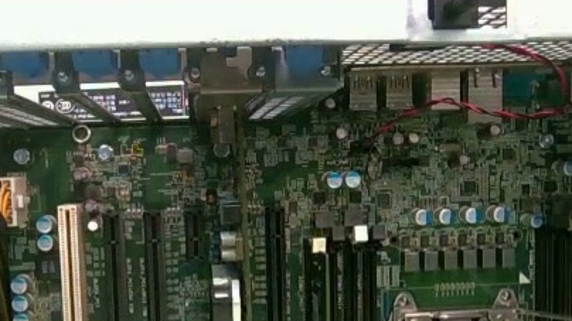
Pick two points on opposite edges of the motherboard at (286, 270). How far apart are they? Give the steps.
Real size: about 27.7 cm
Edges: (10, 270), (540, 270)
Apparent size = 540 - 10 = 530 px
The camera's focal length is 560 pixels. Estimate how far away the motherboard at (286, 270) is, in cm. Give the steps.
Depth = focal length * real size / apparent size = 560 * 27.7 / 530 = 29.3 cm
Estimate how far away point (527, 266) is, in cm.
29.5
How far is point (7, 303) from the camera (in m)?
0.281
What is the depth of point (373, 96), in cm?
26.9
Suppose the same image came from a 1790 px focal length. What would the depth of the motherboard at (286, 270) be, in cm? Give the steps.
Depth = focal length * real size / apparent size = 1790 * 27.7 / 530 = 93.6 cm
